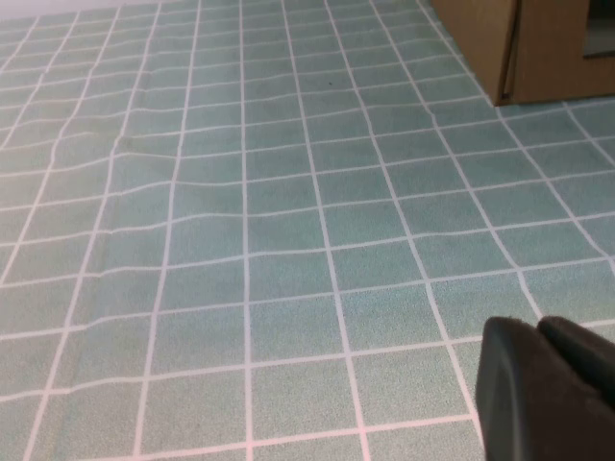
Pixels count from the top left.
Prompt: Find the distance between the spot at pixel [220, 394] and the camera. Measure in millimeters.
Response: The spot at pixel [220, 394] sits 266 millimeters from the camera.

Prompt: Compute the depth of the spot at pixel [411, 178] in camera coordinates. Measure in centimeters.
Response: The estimated depth of the spot at pixel [411, 178] from the camera is 38.3 centimeters.

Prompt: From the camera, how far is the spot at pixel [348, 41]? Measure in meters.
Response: The spot at pixel [348, 41] lies at roughly 0.560 meters from the camera.

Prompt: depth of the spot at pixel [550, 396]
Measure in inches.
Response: From where the picture was taken, the spot at pixel [550, 396] is about 3.4 inches away.

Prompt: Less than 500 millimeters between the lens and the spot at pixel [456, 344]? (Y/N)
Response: Y.

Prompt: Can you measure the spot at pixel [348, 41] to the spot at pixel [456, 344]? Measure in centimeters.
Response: In the real scene, the spot at pixel [348, 41] and the spot at pixel [456, 344] are separated by 37.1 centimeters, point to point.

